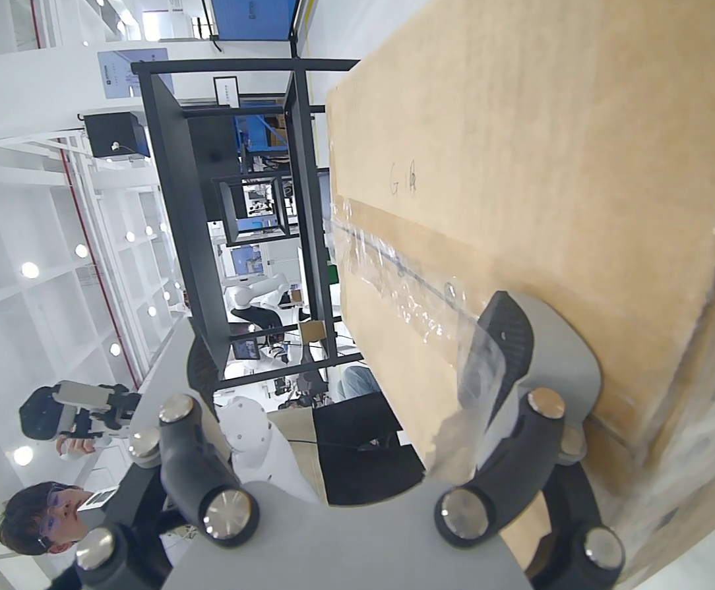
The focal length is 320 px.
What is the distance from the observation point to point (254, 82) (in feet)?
12.722

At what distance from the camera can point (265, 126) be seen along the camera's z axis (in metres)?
3.851

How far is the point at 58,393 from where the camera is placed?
34.9 cm

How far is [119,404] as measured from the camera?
1.199ft

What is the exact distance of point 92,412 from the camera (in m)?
0.367

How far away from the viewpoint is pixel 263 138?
12.677ft

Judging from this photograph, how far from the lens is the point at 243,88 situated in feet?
12.504

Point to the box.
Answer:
(545, 132)
